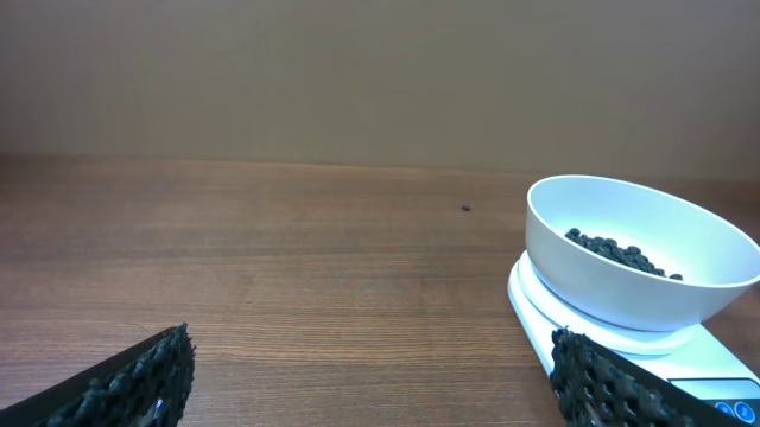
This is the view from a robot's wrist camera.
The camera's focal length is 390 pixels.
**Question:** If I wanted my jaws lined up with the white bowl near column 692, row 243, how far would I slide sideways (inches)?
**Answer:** 10.8 inches to the right

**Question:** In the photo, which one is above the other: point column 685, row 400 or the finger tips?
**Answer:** the finger tips

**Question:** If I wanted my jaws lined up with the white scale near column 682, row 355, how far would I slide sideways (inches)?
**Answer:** 9.1 inches to the right

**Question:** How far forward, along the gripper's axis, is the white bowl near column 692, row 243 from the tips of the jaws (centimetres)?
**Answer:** 22.1 centimetres

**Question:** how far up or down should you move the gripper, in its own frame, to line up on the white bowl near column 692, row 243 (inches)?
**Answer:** 3.9 inches down

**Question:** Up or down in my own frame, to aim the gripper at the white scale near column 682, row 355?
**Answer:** down

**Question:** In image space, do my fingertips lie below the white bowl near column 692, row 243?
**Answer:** yes

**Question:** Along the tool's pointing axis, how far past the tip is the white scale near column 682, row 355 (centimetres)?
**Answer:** 14.4 centimetres

